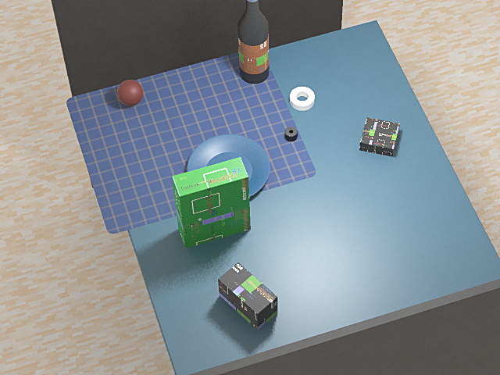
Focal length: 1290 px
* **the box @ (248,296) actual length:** 0.14m
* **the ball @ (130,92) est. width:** 0.06m
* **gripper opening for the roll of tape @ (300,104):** 0.06m
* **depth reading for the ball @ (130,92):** 3.24m
